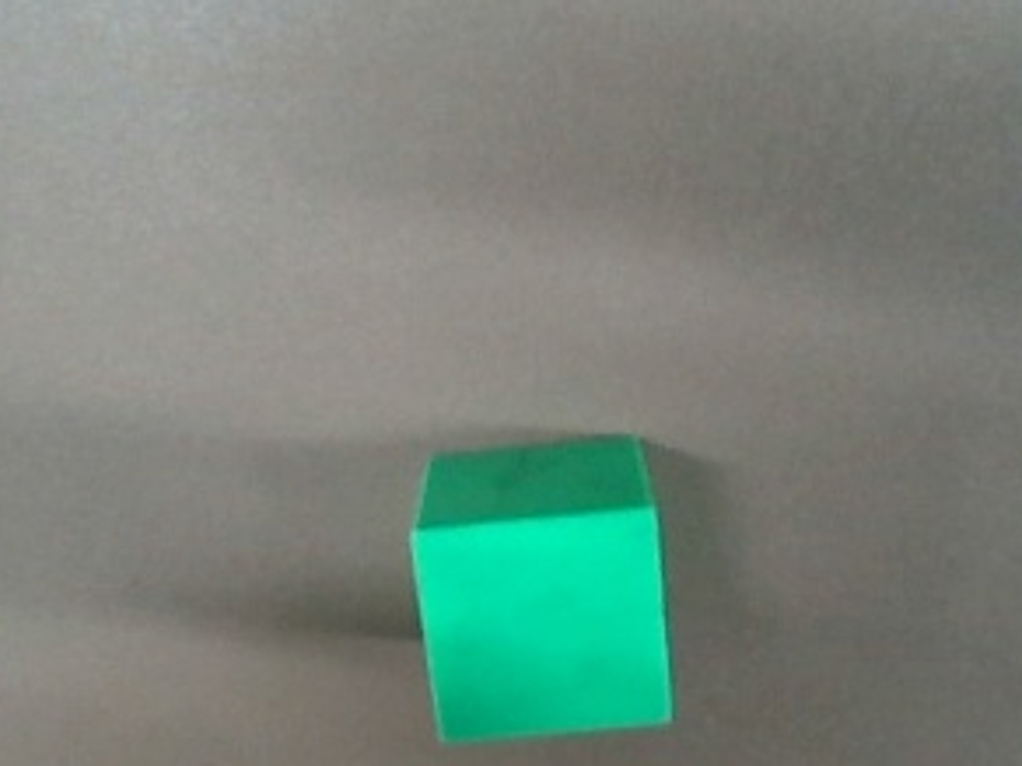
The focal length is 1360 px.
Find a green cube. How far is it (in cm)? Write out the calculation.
Position in the image: (544, 589)
Edge pixels: (418, 600), (663, 579)
Size in the image = sqrt((663 - 418)^2 + (600 - 579)^2) = 246 px
True size ≈ 3.4 cm
Distance = focal length * true size / size in the image = 1360 * 3.4 / 246 = 18.8 cm
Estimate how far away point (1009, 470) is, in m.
0.225
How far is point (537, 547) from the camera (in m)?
0.188
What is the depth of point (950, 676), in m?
0.237
